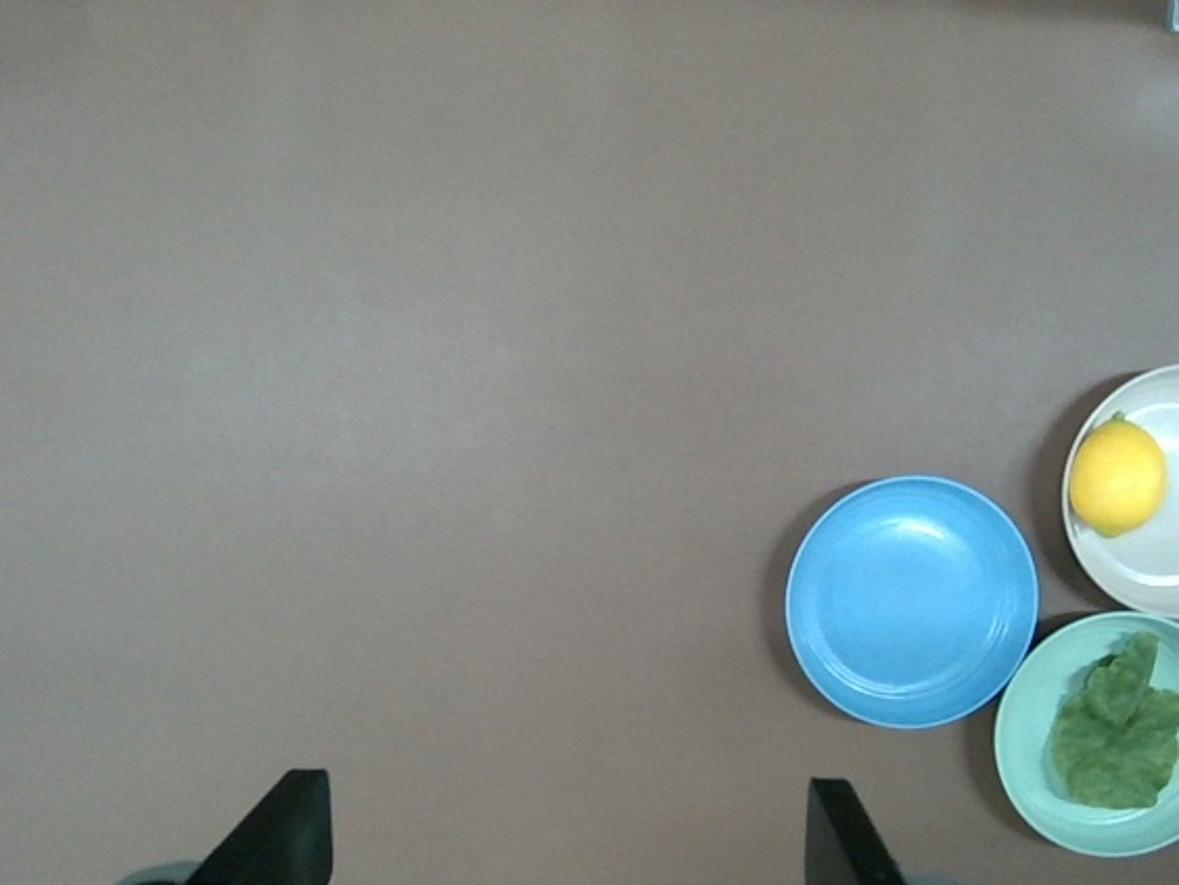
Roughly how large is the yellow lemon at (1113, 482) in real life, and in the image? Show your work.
True span: about 7.8 cm
Endpoints: (1080, 516), (1155, 440)
Span in pixels = sqrt((1155 - 1080)^2 + (516 - 440)^2) = 107 px
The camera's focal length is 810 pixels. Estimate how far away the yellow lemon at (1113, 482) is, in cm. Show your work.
Distance from the camera = focal length * true span / span in pixels = 810 * 7.8 / 107 = 59.0 cm
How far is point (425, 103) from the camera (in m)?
0.625
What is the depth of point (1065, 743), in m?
0.653
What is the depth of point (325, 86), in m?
0.623
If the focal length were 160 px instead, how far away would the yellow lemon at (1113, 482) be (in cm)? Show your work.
Distance from the camera = focal length * true span / span in pixels = 160 * 7.8 / 107 = 11.7 cm
